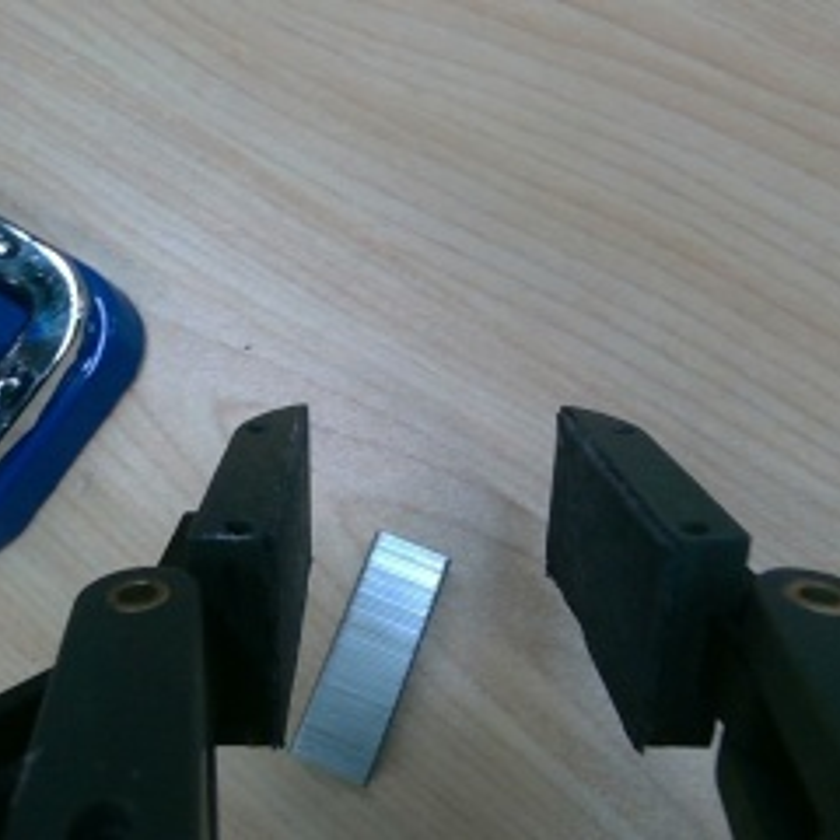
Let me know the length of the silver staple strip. roughly 34 mm
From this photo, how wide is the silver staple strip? roughly 11 mm
